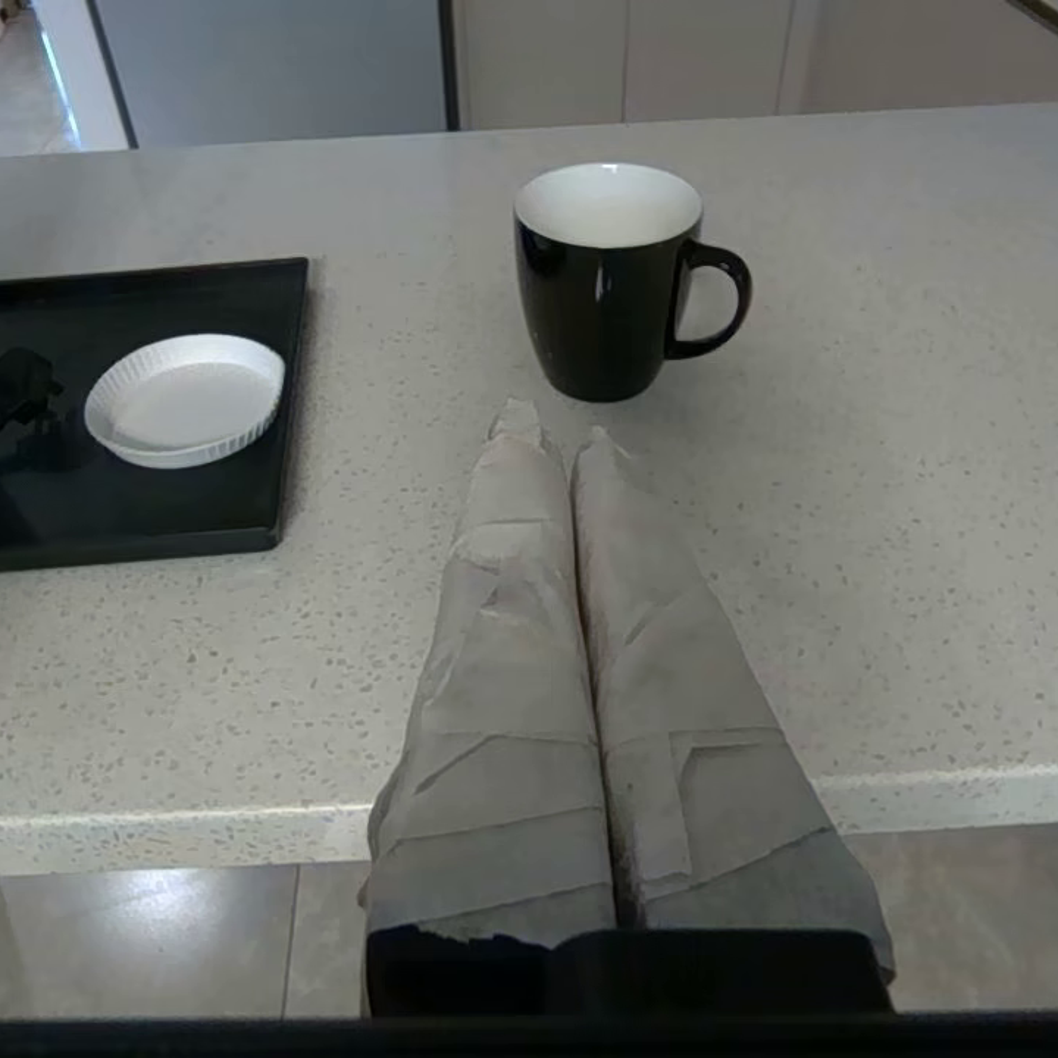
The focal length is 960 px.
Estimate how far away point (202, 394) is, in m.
0.489
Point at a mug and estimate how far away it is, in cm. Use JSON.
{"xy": [620, 278], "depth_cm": 42.5}
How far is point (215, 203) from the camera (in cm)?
63.9
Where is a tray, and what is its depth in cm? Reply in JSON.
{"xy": [128, 516], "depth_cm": 43.4}
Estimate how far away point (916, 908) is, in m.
1.178
